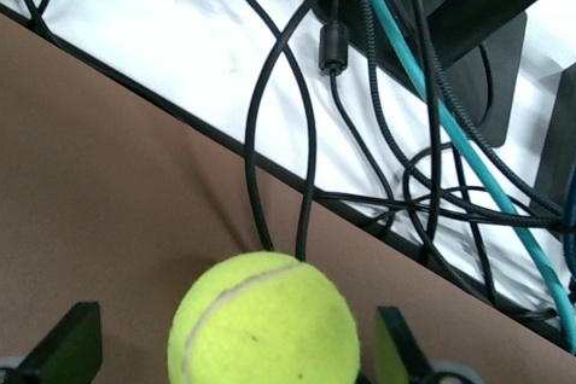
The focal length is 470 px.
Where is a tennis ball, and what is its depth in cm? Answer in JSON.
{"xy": [265, 349], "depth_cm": 13.6}
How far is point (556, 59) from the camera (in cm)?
43.7
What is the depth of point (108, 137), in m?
0.208
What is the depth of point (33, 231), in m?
0.180
